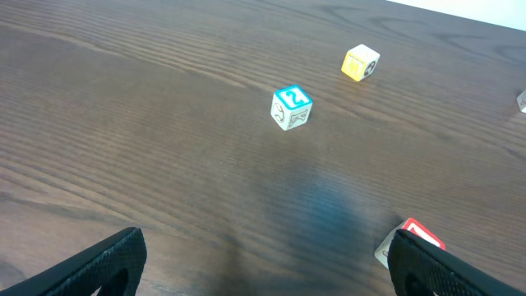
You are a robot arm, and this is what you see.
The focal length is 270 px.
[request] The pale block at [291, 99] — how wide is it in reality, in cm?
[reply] About 4 cm.
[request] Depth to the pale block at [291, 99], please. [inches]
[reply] Approximately 10 in.
